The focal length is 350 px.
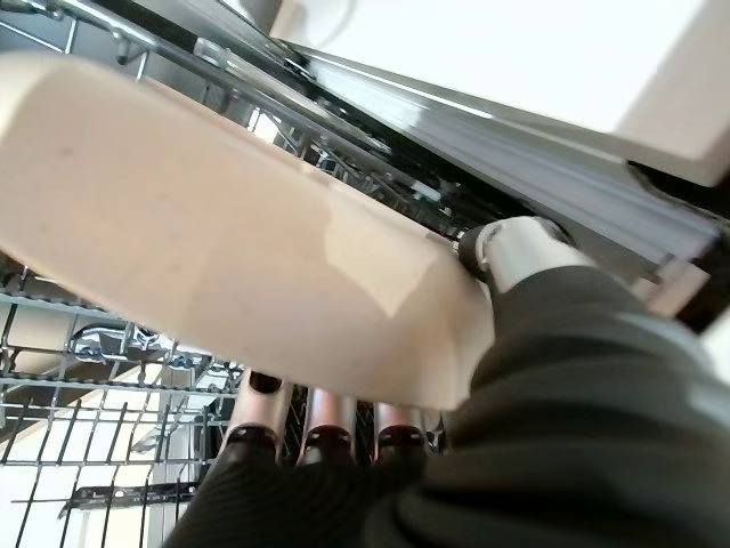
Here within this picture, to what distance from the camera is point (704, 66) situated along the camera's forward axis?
4.22 inches

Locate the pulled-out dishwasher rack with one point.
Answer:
[102, 421]

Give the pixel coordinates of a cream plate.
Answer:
[228, 252]

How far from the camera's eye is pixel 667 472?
0.039 meters

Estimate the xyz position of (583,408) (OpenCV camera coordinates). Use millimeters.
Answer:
(29, 17, 46)

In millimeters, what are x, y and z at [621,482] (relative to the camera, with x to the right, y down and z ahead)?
(29, 23, 40)

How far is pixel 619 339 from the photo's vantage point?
0.050 metres

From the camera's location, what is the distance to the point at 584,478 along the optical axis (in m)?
0.041

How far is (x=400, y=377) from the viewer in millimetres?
90

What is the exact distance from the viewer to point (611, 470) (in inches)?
1.59

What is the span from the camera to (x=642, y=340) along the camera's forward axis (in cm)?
5.0

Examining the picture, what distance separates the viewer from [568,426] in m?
0.047
